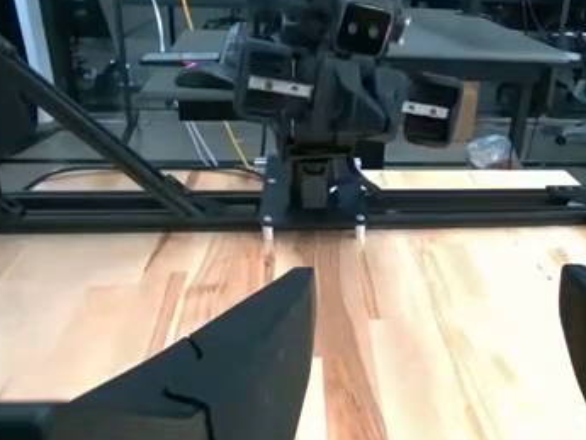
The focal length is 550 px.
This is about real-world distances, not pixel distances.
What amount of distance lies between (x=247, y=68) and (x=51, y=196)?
0.374 m

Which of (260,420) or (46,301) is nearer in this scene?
(260,420)

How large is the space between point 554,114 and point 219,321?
3663mm

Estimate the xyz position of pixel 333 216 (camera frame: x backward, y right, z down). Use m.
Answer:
(-0.646, 0.050, -0.005)

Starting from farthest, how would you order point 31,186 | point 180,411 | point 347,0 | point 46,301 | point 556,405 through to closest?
point 31,186
point 46,301
point 347,0
point 556,405
point 180,411

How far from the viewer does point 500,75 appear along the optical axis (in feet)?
3.125

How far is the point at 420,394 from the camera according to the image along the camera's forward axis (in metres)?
0.424

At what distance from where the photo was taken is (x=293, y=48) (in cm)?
43.8

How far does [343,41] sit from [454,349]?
0.280 m

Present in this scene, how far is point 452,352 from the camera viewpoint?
0.462 metres

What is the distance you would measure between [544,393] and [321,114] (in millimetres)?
286

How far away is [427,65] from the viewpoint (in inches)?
36.88

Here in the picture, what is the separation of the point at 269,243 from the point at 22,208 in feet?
0.921

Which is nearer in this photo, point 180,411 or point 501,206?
point 180,411

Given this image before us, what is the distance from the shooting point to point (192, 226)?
65.7cm

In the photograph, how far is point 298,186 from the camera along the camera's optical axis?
2.132 ft

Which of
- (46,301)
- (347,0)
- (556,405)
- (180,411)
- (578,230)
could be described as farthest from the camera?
(578,230)

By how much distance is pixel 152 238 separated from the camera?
643 millimetres

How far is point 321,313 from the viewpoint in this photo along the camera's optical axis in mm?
518

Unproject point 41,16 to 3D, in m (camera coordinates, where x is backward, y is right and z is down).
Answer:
(-3.336, -1.397, -1.161)

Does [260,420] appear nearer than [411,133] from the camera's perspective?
Yes

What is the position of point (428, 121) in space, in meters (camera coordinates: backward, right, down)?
(-0.466, 0.120, -0.086)

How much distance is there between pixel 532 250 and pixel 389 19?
0.319 meters
